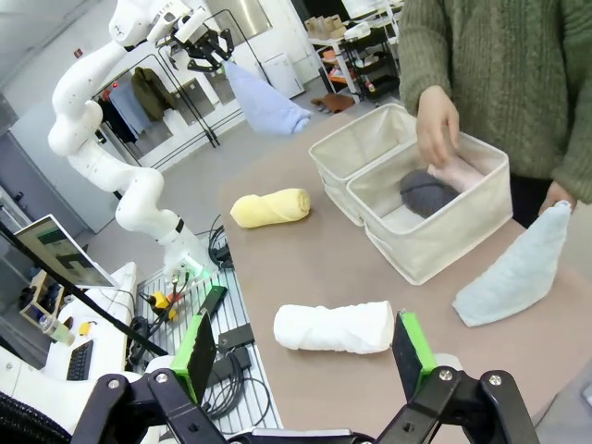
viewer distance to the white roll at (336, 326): 54 cm
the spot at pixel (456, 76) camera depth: 60 cm
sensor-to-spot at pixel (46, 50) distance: 282 cm
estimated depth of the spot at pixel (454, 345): 50 cm
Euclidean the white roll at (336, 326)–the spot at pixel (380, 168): 35 cm
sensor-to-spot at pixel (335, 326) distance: 54 cm
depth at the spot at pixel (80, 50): 303 cm
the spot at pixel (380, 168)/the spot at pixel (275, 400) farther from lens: the spot at pixel (380, 168)
